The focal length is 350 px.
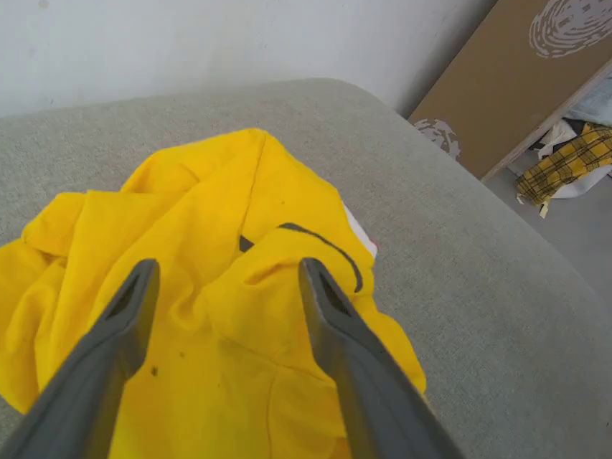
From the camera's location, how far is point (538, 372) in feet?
1.067

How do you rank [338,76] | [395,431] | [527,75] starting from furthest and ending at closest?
[527,75] → [338,76] → [395,431]

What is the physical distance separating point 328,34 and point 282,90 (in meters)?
0.230

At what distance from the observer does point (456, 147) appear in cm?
96.8

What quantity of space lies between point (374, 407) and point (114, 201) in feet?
0.530

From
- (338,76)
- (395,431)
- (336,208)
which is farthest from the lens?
(338,76)

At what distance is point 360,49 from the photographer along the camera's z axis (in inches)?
27.29

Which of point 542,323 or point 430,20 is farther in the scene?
point 430,20

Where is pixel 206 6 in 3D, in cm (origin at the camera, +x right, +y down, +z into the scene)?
(-12.1, -27.6, 41.1)

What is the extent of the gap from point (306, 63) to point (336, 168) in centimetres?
34.6

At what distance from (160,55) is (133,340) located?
0.450m

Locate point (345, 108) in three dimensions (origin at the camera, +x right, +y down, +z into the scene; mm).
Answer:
(51, -160, 481)

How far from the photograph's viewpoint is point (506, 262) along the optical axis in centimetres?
40.8

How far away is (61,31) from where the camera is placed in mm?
321

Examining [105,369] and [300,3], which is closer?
[105,369]

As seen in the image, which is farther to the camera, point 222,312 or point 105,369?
point 222,312

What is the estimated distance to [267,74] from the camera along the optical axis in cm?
58.0

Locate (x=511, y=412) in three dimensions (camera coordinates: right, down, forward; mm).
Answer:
(148, 133, 285)

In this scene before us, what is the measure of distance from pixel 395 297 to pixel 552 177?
3.978 ft

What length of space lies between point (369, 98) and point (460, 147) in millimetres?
506

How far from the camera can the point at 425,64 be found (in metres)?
0.916

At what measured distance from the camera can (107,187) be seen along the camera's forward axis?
0.757ft

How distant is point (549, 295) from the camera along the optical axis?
405 mm
